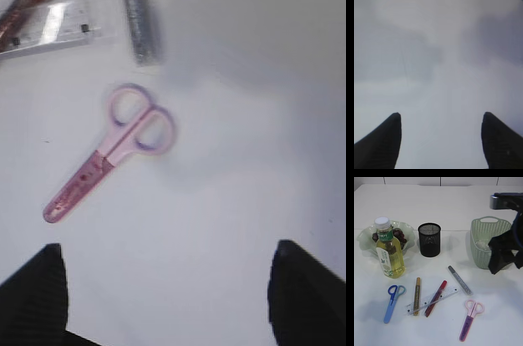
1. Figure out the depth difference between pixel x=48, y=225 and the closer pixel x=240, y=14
Pixel x=48, y=225 sits 46 millimetres further back.
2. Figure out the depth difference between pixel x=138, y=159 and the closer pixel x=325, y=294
Pixel x=138, y=159 sits 210 millimetres further back.
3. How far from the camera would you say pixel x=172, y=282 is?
The camera is 311 millimetres from pixel x=172, y=282.
